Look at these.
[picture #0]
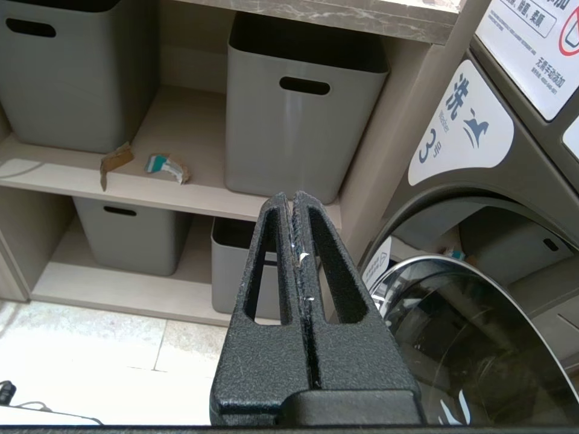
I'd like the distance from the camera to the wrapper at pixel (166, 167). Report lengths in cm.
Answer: The distance from the camera to the wrapper at pixel (166, 167) is 76.8 cm.
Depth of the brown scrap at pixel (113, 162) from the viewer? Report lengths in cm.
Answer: The distance from the camera to the brown scrap at pixel (113, 162) is 74.5 cm.
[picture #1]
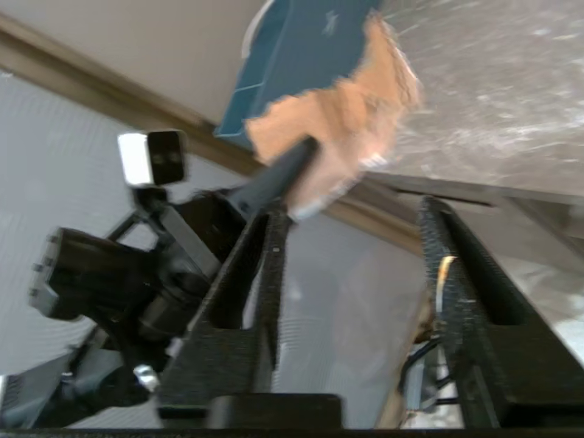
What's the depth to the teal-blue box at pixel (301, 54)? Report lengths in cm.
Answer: In this image, the depth of the teal-blue box at pixel (301, 54) is roughly 68.0 cm.
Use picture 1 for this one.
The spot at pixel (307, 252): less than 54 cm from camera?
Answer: No.
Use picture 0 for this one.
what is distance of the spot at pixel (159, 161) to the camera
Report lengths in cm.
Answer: The depth at the spot at pixel (159, 161) is 76.3 cm.
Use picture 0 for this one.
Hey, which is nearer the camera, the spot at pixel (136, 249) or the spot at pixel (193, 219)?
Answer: Between the spot at pixel (136, 249) and the spot at pixel (193, 219), the one closer to the camera is the spot at pixel (136, 249).
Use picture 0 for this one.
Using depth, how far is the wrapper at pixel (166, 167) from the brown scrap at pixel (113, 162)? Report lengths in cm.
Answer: The real-world distance between the wrapper at pixel (166, 167) and the brown scrap at pixel (113, 162) is approximately 10.3 cm.
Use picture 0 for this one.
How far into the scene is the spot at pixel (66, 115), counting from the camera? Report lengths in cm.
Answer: The spot at pixel (66, 115) appears at a camera distance of 69.8 cm.
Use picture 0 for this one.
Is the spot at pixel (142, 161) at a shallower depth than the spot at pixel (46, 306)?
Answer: Yes.
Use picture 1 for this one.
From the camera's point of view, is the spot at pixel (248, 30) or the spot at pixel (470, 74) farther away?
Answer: Looking at the spot at pixel (470, 74) and the spot at pixel (248, 30), the one further back is the spot at pixel (248, 30).
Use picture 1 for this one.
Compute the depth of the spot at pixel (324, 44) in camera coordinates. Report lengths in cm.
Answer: The z-distance from the camera to the spot at pixel (324, 44) is 70.5 cm.
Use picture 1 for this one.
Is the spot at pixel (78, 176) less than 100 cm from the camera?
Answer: Yes.
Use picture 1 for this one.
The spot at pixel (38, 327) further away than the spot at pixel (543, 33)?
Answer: Yes.
